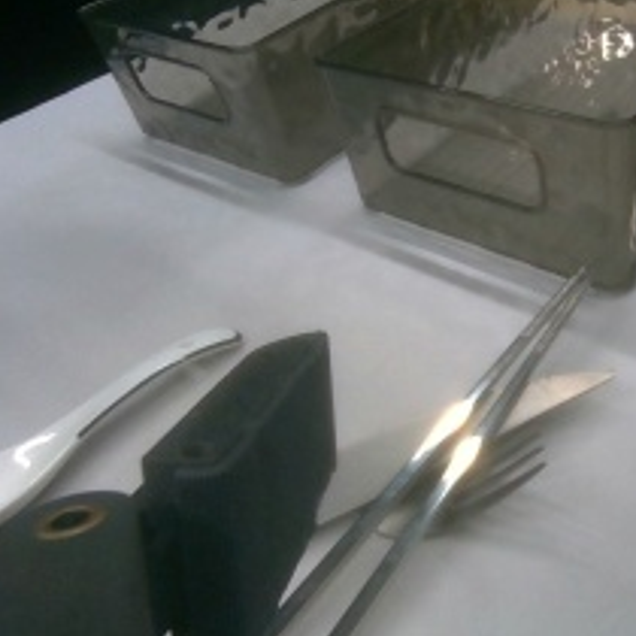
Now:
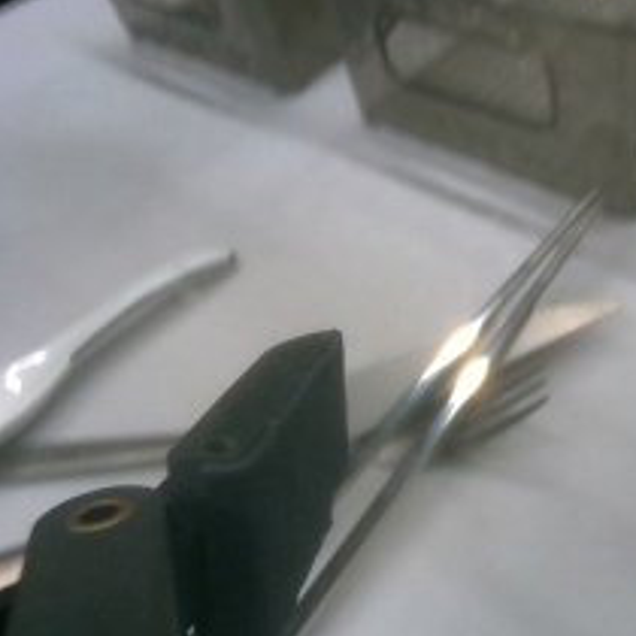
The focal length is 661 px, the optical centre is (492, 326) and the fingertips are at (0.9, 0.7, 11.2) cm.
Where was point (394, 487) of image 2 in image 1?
[395, 557]
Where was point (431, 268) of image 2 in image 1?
[429, 343]
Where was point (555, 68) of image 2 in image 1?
[543, 155]
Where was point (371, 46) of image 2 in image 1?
[371, 139]
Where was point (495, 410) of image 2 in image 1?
[492, 478]
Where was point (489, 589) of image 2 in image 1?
out of view
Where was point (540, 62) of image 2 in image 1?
[529, 150]
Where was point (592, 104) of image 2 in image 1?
[578, 188]
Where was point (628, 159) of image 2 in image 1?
[614, 237]
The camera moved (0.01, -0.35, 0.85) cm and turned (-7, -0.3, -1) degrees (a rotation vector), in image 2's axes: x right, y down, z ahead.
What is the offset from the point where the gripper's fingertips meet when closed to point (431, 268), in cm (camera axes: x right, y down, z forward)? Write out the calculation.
In image 1: (429, 343)
Lens distortion: small
Corrected for the turn = (429, 343) rotated by (7, 0.3, 1) degrees = (433, 261)
Disparity in y = 261 − 268 = -7 px, too small to triangulate
Depth by eye ≈ 25.1 cm
Right of the camera = (x − centre x) × depth ÷ focal length = (431 − 492) × 25.1 ÷ 661 = -2.3 cm
Down from the camera = (y − centre y) × depth ÷ focal length = (268 − 326) × 25.1 ÷ 661 = -2.2 cm
From the fingertips = (right, down, depth) − fingertips = (-2.3, -2.2, 25.1) − (0.9, 0.7, 11.2) = (-3.2, -2.9, 13.9) cm
Is that point where the fingertips would close? no
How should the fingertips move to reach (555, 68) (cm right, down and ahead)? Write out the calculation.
In image 1: (543, 155)
Lens distortion: small
Corrected for the turn = (543, 155) rotated by (7, 0.3, 1) degrees = (552, 66)
Disparity in x = 552 − 555 = -3 px, too small to triangulate
Depth by eye ≈ 21.9 cm
Right of the camera = (x − centre x) × depth ÷ focal length = (555 − 492) × 21.9 ÷ 661 = 2.1 cm
Down from the camera = (y − centre y) × depth ÷ focal length = (68 − 326) × 21.9 ÷ 661 = -8.5 cm
From the fingertips = (right, down, depth) − fingertips = (2.1, -8.5, 21.9) − (0.9, 0.7, 11.2) = (1.2, -9.2, 10.7) cm
Is that point where the fingertips would close? no
